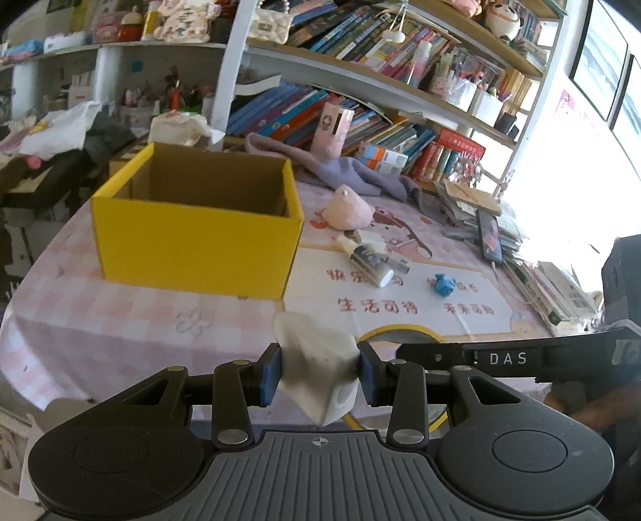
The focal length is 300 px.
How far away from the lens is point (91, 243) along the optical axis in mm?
347

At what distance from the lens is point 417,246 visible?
0.634 meters

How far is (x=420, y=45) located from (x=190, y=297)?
2.849 ft

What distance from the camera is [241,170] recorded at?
461 mm

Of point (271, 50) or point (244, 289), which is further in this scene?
point (271, 50)

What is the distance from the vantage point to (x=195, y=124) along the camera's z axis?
1.666 feet

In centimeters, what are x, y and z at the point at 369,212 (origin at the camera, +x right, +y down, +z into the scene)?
(9.4, -12.8, 57.5)

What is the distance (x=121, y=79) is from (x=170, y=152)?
0.666 m

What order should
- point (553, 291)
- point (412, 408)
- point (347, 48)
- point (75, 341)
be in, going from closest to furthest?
1. point (412, 408)
2. point (75, 341)
3. point (553, 291)
4. point (347, 48)

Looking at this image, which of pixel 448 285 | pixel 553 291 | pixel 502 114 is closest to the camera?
pixel 448 285

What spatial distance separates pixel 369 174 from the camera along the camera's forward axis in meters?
0.762

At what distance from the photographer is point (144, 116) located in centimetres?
70.1

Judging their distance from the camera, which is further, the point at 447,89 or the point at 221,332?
the point at 447,89

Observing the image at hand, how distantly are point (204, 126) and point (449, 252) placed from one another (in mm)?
609

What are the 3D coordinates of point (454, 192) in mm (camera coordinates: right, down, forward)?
(384, -245, 780)

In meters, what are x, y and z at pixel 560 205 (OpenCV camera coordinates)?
(1.402, -0.419, 1.305)

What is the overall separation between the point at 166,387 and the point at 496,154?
122.0 cm

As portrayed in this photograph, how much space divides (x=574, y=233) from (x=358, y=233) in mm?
1738

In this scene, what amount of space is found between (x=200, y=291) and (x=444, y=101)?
0.804 meters

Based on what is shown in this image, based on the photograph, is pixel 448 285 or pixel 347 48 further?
pixel 347 48

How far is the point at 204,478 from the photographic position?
4.5 cm

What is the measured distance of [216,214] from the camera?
285 mm

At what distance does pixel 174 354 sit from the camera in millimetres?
276
